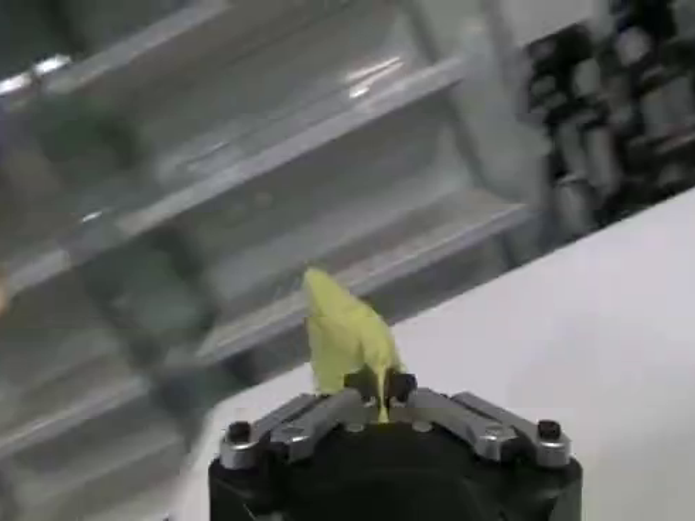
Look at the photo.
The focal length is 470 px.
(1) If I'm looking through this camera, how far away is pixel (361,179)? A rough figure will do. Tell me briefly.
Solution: The distance between the lens and pixel (361,179) is 5 ft.
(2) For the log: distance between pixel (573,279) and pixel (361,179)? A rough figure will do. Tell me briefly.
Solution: Pixel (361,179) lies at a distance from pixel (573,279) of about 3 ft.
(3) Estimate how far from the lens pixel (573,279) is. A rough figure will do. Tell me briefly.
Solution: From the lens, pixel (573,279) is about 2 ft away.
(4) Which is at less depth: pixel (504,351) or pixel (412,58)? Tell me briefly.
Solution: Of pixel (504,351) and pixel (412,58), the camera is closer to pixel (504,351).
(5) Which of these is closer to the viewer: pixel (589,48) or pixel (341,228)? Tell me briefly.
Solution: Between pixel (341,228) and pixel (589,48), the nearer to the camera turns out to be pixel (589,48).
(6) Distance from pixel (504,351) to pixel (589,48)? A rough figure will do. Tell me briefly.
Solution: A string stretched from pixel (589,48) to pixel (504,351) would measure 3 ft.
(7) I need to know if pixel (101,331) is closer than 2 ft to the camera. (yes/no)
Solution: no
